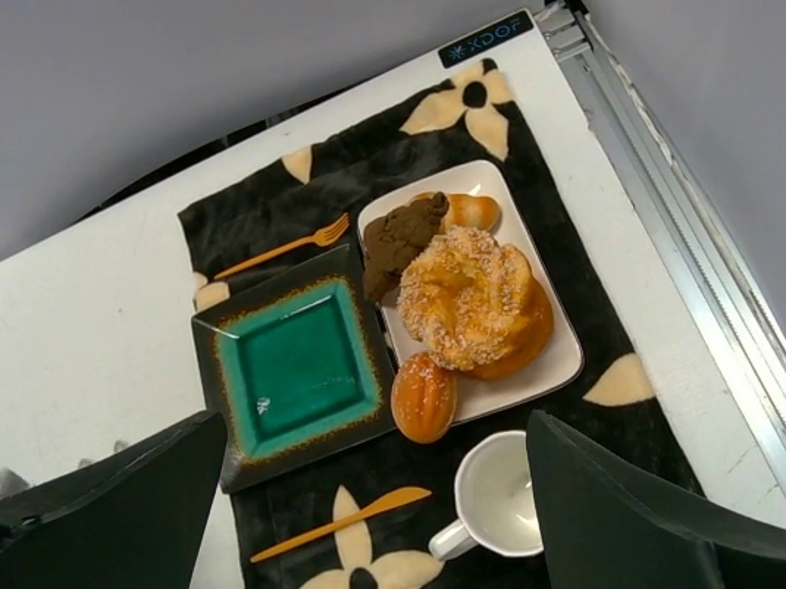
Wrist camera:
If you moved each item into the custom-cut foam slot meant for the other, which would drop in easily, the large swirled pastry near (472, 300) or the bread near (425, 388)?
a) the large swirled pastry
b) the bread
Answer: b) the bread
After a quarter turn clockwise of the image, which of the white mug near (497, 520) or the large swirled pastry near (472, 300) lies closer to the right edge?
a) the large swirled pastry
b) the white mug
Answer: a) the large swirled pastry
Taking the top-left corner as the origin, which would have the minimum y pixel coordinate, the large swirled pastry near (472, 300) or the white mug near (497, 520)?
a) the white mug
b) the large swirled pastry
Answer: b) the large swirled pastry
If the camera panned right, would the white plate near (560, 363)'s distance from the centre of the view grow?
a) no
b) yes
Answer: a) no
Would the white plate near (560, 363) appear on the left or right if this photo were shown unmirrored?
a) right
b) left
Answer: a) right
